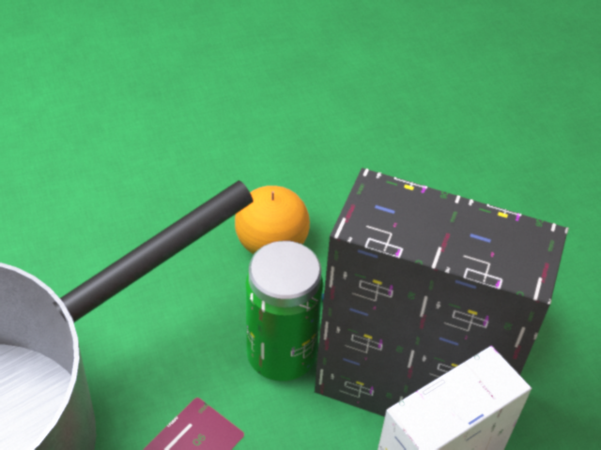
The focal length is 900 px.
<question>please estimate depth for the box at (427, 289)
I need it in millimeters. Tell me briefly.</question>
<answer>Looks like 605 millimeters.</answer>
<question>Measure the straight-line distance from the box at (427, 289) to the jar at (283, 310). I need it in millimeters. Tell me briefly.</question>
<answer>roughly 129 millimeters</answer>
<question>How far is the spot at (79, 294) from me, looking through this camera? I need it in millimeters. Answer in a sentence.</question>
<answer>The camera is 672 millimeters from the spot at (79, 294).</answer>
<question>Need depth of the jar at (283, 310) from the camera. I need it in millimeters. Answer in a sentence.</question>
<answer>The depth is 685 millimeters.</answer>
